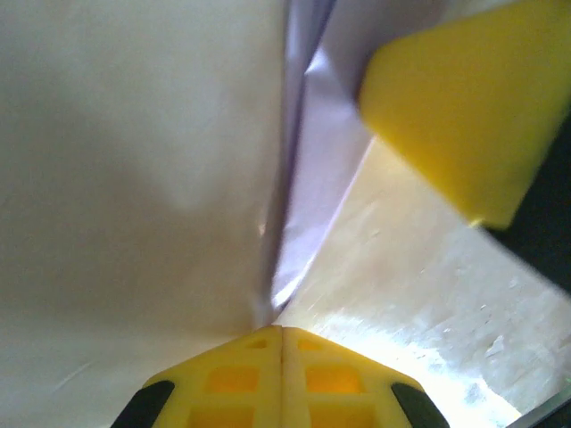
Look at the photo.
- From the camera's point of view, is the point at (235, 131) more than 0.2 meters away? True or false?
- false
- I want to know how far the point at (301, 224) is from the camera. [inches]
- Roughly 3.3 inches from the viewpoint.
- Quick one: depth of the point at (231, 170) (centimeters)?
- About 6.9 centimeters.
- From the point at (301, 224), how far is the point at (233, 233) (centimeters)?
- I get 1.7 centimeters.
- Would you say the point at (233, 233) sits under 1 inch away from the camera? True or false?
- false
